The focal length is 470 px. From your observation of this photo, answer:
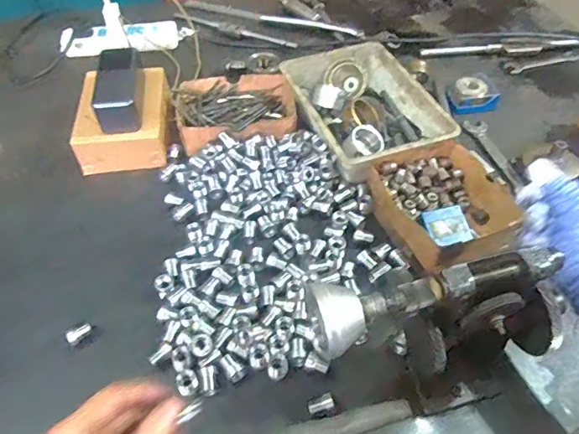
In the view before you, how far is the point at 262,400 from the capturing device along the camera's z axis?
0.45m

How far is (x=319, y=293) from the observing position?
1.052ft

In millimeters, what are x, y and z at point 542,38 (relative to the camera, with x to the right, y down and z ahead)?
(473, -333, 875)

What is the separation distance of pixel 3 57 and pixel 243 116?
51.0 centimetres

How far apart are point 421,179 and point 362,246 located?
12.8 centimetres

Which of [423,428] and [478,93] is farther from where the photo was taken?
[478,93]

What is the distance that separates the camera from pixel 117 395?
0.30 meters

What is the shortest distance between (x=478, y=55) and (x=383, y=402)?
69.0 centimetres

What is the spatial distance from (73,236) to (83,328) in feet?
0.44

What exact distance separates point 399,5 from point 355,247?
625mm

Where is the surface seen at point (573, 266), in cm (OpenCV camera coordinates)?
(25.1, 4.3, 41.3)

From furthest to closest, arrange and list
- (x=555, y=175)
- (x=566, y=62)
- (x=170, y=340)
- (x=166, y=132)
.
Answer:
(x=566, y=62) > (x=166, y=132) > (x=170, y=340) > (x=555, y=175)

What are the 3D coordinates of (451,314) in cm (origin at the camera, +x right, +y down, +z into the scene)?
(13.0, 7.9, 37.7)

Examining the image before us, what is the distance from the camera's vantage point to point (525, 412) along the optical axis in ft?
1.49

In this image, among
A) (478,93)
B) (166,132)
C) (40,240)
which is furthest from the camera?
(478,93)

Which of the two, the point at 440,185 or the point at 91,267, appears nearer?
the point at 91,267

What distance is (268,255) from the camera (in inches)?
21.78

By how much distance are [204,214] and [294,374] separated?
240 millimetres

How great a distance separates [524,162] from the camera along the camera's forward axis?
0.66 metres

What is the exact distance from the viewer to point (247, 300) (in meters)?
0.51

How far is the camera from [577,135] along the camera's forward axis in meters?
0.72

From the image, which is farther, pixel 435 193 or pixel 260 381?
pixel 435 193

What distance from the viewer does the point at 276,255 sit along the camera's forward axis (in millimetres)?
554
